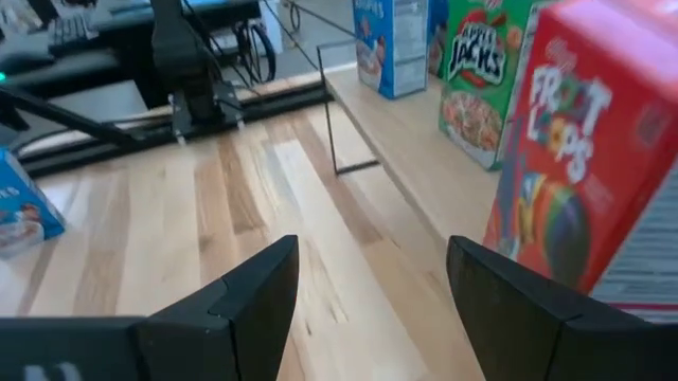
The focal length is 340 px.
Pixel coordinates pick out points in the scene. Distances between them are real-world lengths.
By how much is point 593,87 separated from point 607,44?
0.037 feet

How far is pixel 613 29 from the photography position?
92 mm

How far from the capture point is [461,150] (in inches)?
10.20

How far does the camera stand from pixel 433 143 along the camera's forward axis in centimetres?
27.1

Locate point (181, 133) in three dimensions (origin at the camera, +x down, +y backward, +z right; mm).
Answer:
(-106, -601, -287)

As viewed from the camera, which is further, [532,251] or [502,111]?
[502,111]

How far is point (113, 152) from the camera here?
595 mm

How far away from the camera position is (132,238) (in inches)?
17.24

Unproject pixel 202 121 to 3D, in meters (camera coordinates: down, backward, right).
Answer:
(-0.134, -0.625, -0.259)

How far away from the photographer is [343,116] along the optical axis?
63.7 centimetres

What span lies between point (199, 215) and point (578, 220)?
44.7cm

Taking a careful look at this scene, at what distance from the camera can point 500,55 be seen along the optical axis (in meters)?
0.20

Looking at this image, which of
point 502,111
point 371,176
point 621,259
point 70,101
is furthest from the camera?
point 70,101

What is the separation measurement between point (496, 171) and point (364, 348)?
0.19 meters

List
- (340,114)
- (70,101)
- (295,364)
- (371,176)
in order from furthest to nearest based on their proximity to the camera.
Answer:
(70,101) → (340,114) → (371,176) → (295,364)

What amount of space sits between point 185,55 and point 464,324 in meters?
0.59

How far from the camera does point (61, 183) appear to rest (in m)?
0.56

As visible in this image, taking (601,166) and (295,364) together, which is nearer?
(601,166)

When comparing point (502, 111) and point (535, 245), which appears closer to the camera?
point (535, 245)

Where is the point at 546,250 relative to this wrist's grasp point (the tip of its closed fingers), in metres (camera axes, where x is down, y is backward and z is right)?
(0.003, -0.017, 0.065)

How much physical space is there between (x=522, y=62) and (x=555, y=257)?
118 millimetres

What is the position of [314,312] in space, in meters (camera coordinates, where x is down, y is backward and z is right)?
(0.116, -0.334, -0.029)

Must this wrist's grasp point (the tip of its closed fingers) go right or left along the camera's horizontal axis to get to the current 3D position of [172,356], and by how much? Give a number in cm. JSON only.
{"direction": "left", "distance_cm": 3.1}

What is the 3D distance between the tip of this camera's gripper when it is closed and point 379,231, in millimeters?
303

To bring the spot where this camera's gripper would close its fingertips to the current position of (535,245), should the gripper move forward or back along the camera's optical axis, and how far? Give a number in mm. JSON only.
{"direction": "forward", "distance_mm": 23}

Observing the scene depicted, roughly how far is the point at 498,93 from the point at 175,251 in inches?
15.28

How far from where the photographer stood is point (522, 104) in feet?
0.44
